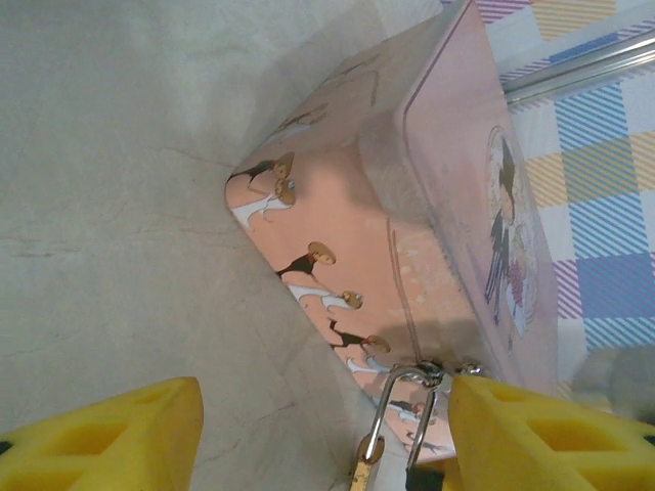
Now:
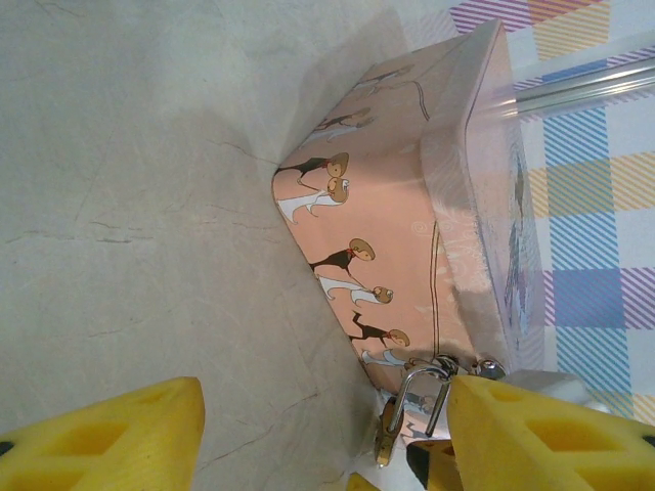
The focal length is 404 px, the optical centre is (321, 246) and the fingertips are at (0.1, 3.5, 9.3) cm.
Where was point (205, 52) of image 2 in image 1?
[137, 56]
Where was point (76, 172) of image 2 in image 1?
out of view
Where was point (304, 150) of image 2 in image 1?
[259, 153]
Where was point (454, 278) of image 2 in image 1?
[419, 277]
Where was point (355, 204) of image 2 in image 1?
[305, 205]
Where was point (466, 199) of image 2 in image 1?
[412, 192]
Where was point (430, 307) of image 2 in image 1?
[402, 310]
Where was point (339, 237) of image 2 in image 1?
[297, 242]
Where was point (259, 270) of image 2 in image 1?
[214, 277]
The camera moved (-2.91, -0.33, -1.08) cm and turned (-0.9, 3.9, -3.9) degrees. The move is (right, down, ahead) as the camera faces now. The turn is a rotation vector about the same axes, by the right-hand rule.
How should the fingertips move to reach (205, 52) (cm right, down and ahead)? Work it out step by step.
In image 1: (137, 56)
Lens distortion: small
Without the rotation = (137, 56) rotated by (0.9, -3.9, 3.9) degrees = (115, 28)
Parallax in x = 115 - 205 = -90 px
Pixels from centre = 115 - 321 = -206 px
Depth = (focal length × move right - pixels from centre × move ahead) / parallax = (404 × (-2.91) - (-206) × (-1.08)) / (-90) = (-1175.64 - 222.48) / (-90) = -1398.12 / (-90) = 15.5 cm
Right of the camera ≈ -4.6 cm
Down from the camera ≈ -7.6 cm
Offset = (right, down, depth) - fingertips = (-4.6, -7.6, 15.5) - (0.1, 3.5, 9.3) = (-4.7, -11.1, 6.2) cm
Is that point where the fingertips would close? no
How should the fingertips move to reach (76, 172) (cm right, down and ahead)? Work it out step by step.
In image 1: out of view, so can't triangulate
Depth by eye ≈ 11.2 cm
Right of the camera = (x - centre x) × depth / focal length = (76 - 321) × 11.2 / 404 = -6.8 cm
Down from the camera = (y - centre y) × depth / focal length = (172 - 246) × 11.2 / 404 = -2.1 cm
Offset = (right, down, depth) - fingertips = (-6.8, -2.1, 11.2) - (0.1, 3.5, 9.3) = (-6.9, -5.6, 1.9) cm
Is that point where the fingertips would close? no
